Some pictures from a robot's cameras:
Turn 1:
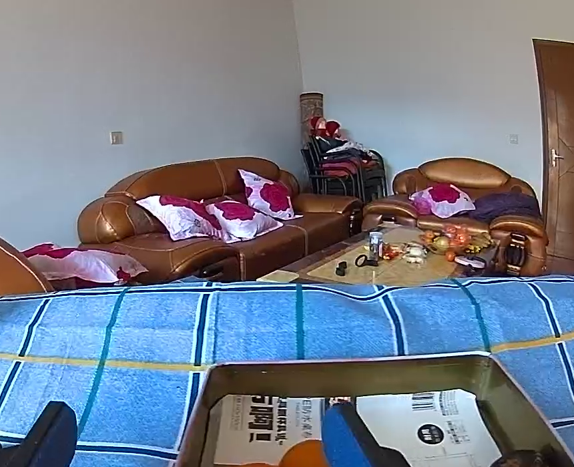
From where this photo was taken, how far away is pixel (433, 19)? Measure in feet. Looks like 12.2 ft.
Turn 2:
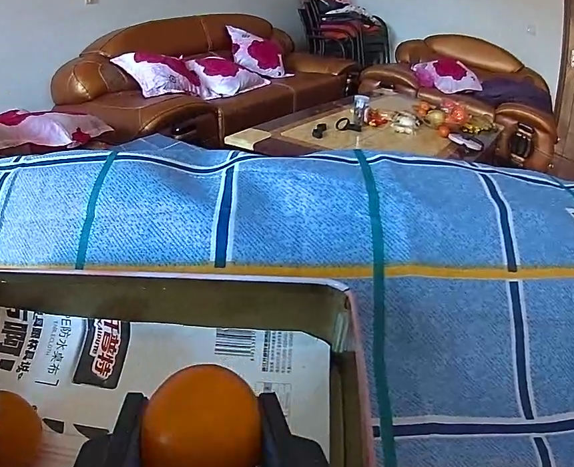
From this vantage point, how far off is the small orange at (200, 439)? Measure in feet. It's roughly 0.3 ft from the lens.
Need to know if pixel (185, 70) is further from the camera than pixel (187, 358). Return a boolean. true
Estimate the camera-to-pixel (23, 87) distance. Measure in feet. 6.3 ft from the camera.
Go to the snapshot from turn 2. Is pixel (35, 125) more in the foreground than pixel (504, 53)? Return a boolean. true
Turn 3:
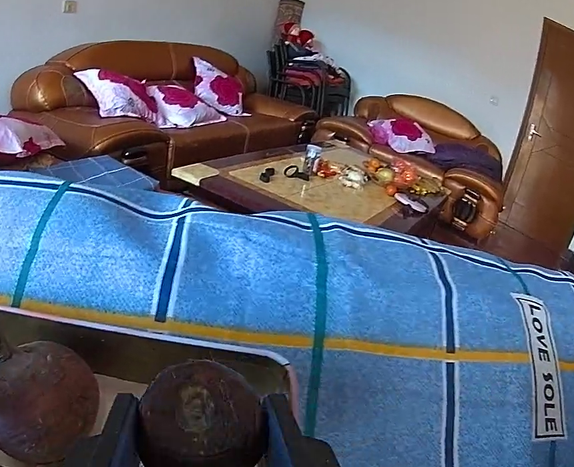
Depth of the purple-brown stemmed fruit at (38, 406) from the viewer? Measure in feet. Roughly 0.4 ft.
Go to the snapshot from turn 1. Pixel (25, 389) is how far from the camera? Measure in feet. Close to 0.8 ft.
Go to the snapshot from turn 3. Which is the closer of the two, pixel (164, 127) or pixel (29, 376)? Pixel (29, 376) is closer.
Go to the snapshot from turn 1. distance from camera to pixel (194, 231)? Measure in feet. 7.2 ft, roughly.
